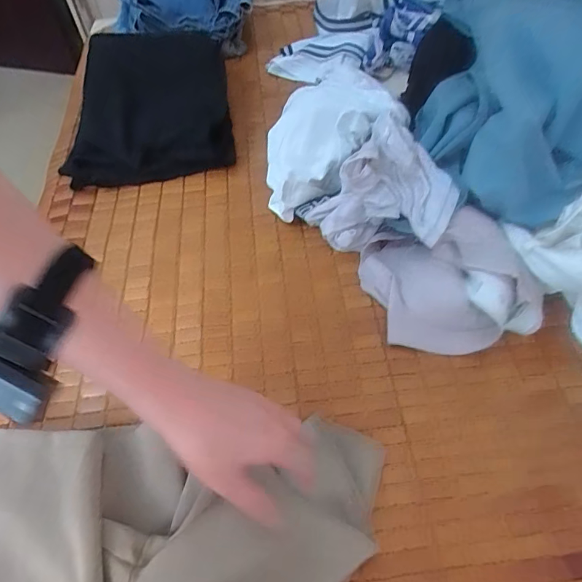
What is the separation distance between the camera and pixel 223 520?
37.7 cm

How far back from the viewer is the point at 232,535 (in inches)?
14.64

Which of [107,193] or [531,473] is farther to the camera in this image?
[107,193]

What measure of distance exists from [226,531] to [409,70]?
2.304ft

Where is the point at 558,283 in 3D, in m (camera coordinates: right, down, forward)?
(0.279, -0.007, 0.474)

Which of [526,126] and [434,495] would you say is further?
[526,126]

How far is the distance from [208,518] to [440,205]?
1.311 ft

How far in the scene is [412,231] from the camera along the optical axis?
0.538 meters

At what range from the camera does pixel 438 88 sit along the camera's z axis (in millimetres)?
619

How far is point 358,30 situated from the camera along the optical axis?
812mm

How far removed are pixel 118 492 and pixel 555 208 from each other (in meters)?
0.539

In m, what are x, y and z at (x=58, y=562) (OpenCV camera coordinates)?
(-0.198, 0.231, 0.387)

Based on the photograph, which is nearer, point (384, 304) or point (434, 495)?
point (434, 495)

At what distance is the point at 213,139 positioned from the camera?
69.4 cm

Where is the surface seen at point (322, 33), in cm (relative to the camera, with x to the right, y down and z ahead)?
(5.8, -47.8, 84.3)

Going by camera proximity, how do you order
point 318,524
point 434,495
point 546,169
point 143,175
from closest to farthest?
1. point 318,524
2. point 434,495
3. point 546,169
4. point 143,175

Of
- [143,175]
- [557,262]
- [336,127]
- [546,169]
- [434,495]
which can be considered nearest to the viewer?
[434,495]

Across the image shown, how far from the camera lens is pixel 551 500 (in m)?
0.403

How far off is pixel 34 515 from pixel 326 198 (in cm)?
46.8

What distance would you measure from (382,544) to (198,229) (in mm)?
441

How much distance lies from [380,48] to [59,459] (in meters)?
0.727

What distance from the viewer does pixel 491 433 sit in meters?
0.446

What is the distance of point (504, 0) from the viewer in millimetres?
660
